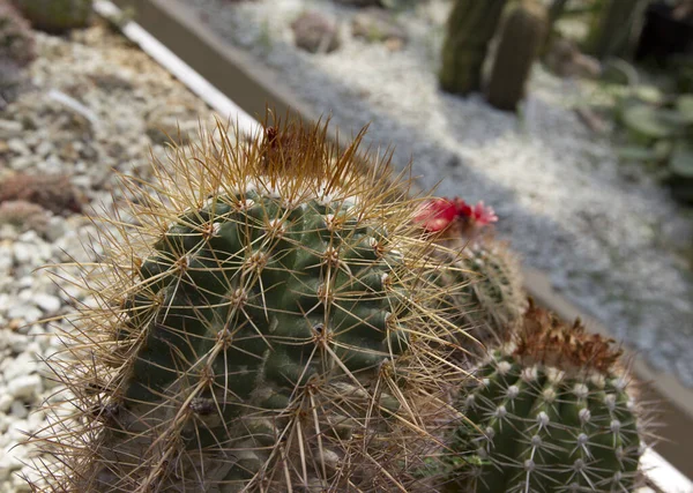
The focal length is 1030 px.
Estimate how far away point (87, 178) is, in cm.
101.3
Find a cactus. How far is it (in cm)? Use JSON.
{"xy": [475, 269], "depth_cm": 72.9}
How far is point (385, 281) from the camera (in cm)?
57.1
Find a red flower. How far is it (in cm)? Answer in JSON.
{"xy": [451, 211], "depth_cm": 74.7}
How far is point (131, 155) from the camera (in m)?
1.059
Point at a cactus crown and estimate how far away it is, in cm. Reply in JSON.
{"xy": [563, 344], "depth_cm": 65.6}
